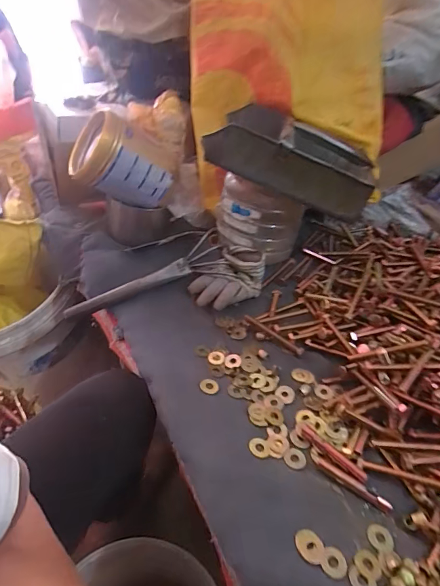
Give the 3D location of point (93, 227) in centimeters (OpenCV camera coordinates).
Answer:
(-27.2, -14.2, 82.2)

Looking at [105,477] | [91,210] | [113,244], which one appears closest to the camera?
[105,477]

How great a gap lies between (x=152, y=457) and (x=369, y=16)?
1.074 meters

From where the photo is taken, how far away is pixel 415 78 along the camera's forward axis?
0.841 meters

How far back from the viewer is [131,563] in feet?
1.869

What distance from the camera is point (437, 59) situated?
80.6 centimetres

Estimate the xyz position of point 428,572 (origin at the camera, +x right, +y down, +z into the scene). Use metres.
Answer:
(0.193, 0.258, 0.370)

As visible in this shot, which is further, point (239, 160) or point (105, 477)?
point (239, 160)

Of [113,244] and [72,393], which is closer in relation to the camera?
[72,393]

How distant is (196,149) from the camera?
0.831m

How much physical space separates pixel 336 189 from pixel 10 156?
4.117ft

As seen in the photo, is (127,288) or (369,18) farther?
(369,18)

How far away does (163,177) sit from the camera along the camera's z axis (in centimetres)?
70.2

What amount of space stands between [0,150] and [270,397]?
1.386 meters

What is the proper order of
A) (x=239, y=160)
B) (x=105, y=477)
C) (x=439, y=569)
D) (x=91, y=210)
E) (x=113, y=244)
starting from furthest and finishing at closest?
(x=91, y=210)
(x=113, y=244)
(x=239, y=160)
(x=105, y=477)
(x=439, y=569)

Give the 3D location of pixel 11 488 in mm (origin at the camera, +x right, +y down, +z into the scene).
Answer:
(-140, 132, 266)

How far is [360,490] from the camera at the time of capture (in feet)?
1.396

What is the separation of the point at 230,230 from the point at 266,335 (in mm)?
224

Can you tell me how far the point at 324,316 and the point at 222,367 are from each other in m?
0.178

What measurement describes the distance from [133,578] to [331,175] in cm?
67.2

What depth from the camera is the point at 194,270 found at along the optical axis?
663mm

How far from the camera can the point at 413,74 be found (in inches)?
32.70

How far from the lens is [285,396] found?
1.711ft
